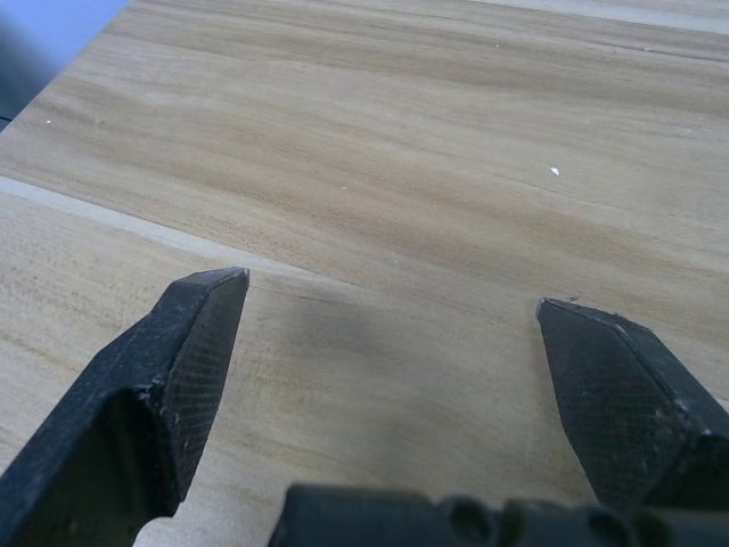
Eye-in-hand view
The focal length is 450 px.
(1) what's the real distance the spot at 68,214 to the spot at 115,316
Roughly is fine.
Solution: Best guess: 5 cm.
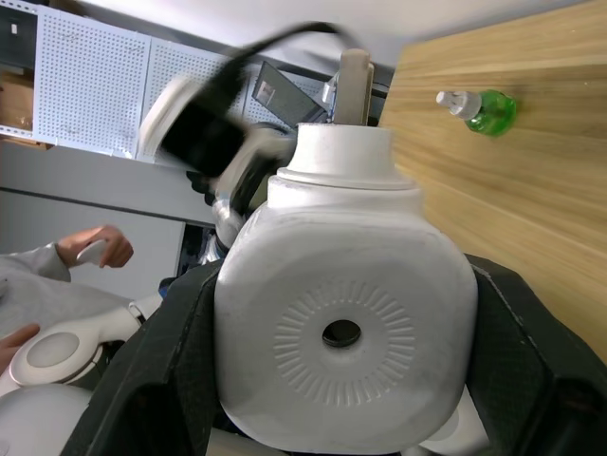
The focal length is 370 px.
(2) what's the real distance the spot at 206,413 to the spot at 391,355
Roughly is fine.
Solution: Best guess: 4 cm.
